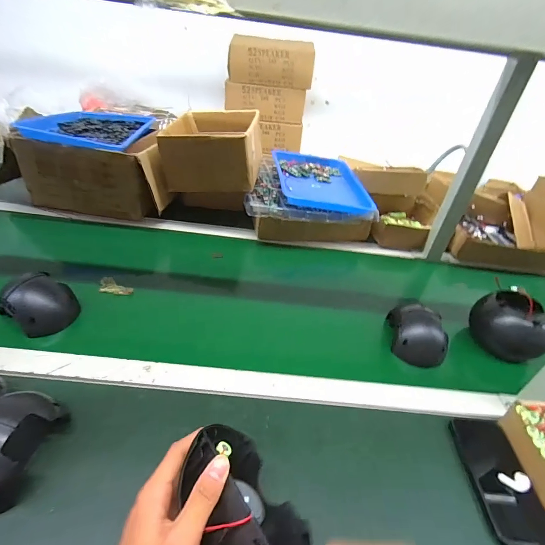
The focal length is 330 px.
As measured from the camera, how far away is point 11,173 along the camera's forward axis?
2.571 feet

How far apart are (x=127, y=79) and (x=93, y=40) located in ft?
0.79

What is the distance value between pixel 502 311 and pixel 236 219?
2.329 ft

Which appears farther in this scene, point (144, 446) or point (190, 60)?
point (190, 60)

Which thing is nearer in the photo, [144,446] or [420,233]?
[144,446]

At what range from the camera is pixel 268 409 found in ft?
1.54

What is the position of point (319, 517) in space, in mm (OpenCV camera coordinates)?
(55, 289, 386)

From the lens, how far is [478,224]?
0.96 m

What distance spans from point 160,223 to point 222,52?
1.72 m

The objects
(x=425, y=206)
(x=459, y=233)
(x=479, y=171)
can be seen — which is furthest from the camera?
(x=425, y=206)

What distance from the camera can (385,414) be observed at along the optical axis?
0.46 meters

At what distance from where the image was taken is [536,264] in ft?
2.80

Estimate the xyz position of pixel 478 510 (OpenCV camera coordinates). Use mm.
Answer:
(249, 287, 397)

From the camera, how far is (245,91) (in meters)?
1.87

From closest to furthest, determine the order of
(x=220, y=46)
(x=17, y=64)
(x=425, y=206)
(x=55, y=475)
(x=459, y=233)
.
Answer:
(x=55, y=475) → (x=459, y=233) → (x=425, y=206) → (x=17, y=64) → (x=220, y=46)

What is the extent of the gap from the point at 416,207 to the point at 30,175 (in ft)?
3.56

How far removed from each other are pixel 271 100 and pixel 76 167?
144.4cm

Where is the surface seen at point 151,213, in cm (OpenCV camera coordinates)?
(-31.8, -15.4, 84.9)

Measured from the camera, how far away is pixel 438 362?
1.859 feet

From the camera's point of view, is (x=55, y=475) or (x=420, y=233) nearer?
(x=55, y=475)

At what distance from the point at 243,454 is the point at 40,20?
2.28 metres

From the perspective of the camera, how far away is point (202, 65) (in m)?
2.06

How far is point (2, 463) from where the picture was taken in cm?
34.2
